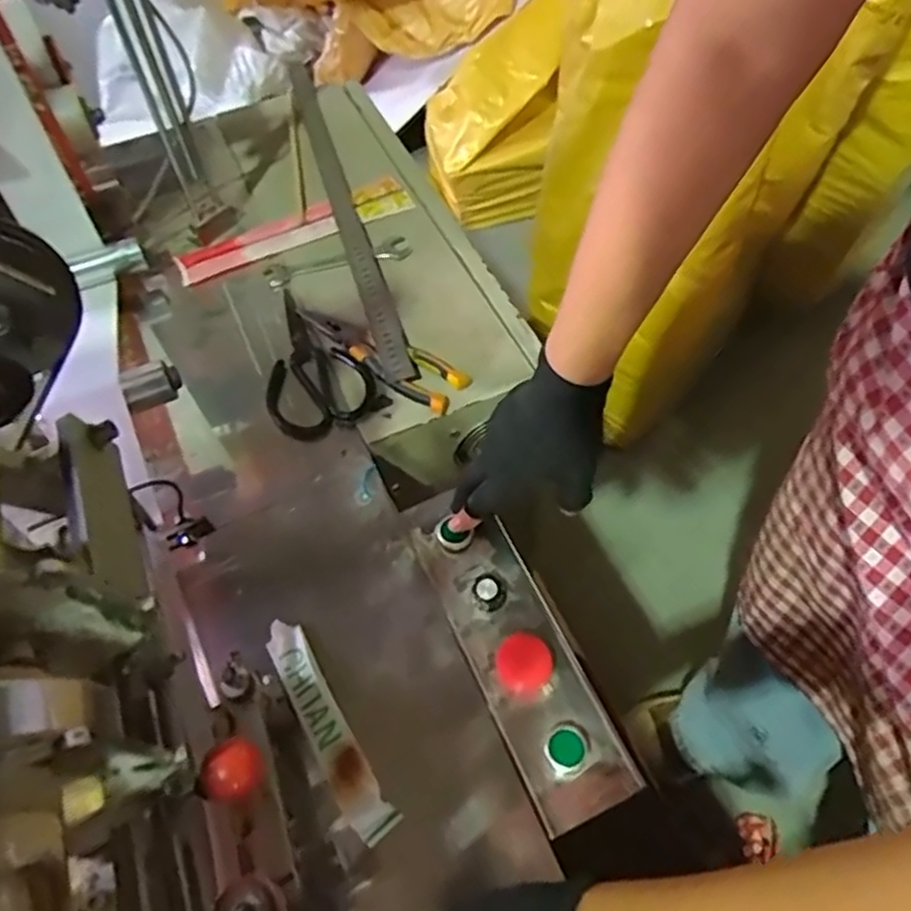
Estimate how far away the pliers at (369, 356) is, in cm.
69.7
